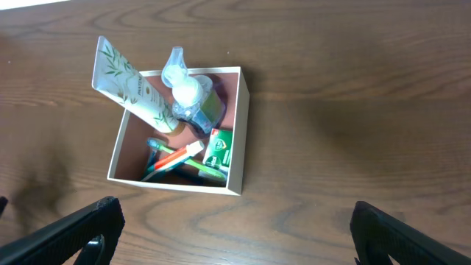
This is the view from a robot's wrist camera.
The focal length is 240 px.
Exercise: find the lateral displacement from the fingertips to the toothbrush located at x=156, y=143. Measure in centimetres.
14.4 to the left
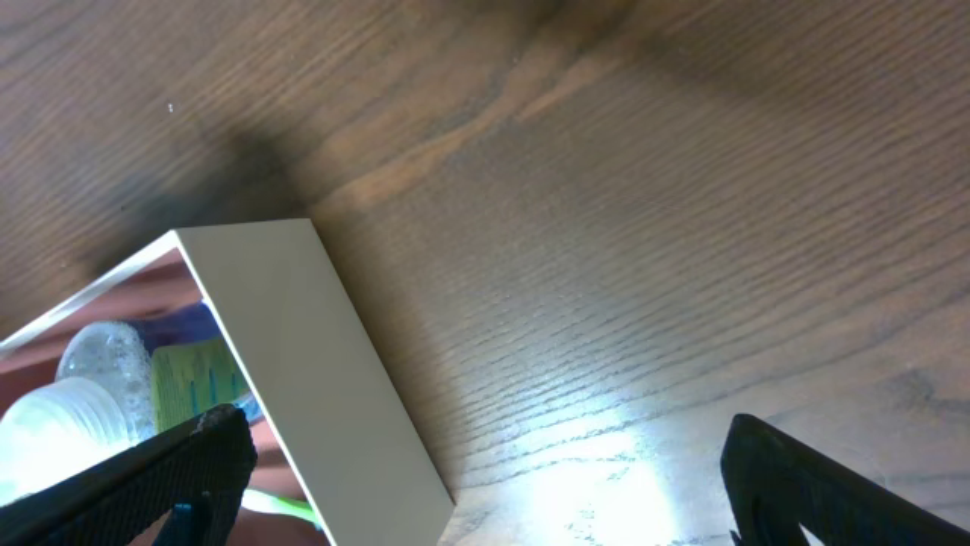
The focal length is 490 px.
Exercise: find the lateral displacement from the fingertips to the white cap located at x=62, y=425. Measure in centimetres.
15.5 to the left
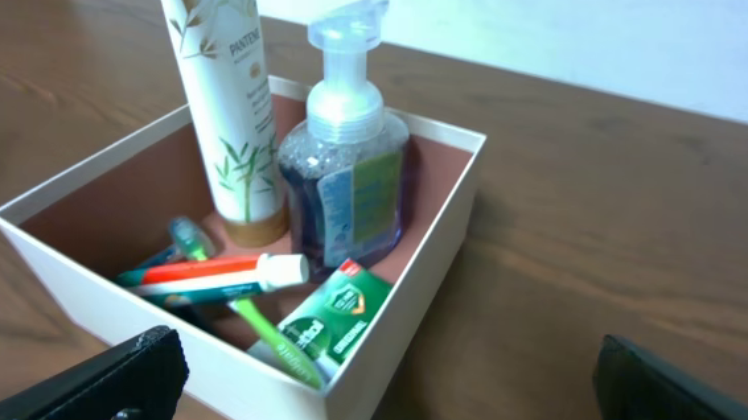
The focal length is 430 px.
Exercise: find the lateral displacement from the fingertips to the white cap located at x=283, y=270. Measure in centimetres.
5.5 to the left
